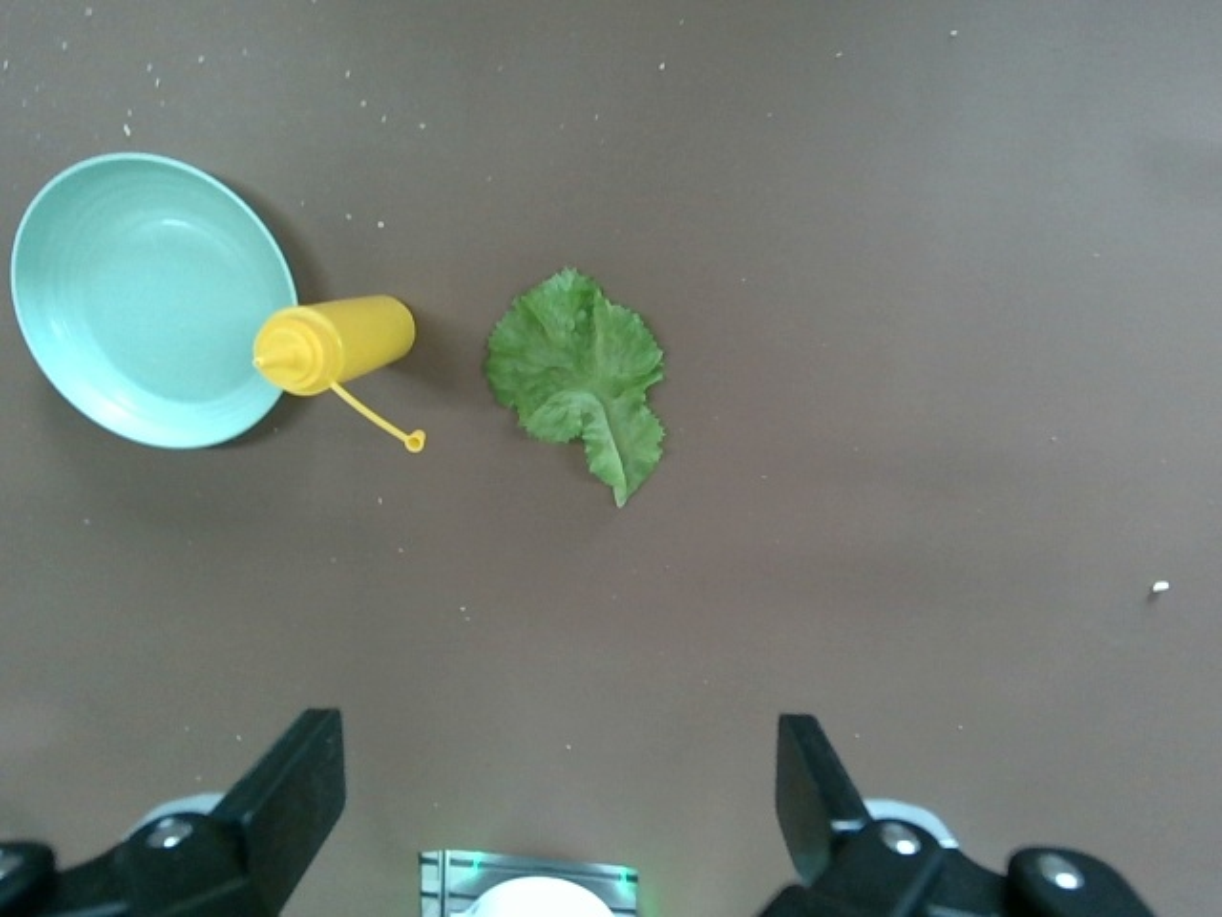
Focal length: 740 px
> How much is the width of the green lettuce leaf? No need to be exact.
14 centimetres
> Estimate depth: the mint-green plate. No need to be exact.
52 centimetres
> Which is nearest the camera out of the green lettuce leaf and the yellow squeeze bottle?
the yellow squeeze bottle
